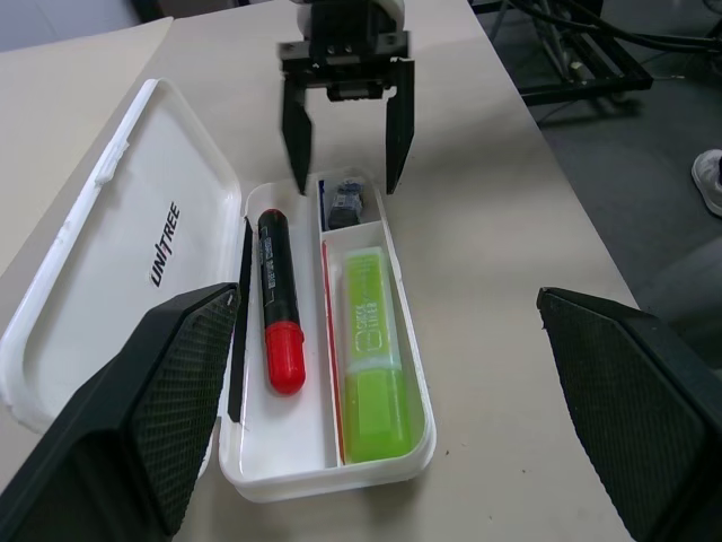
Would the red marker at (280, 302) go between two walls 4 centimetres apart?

yes

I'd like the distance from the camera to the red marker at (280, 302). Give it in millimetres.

223 millimetres

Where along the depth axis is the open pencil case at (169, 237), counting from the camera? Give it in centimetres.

20.6 centimetres

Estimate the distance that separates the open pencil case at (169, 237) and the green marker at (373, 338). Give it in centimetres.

10.5 centimetres

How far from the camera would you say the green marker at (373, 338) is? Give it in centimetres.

20.7 centimetres

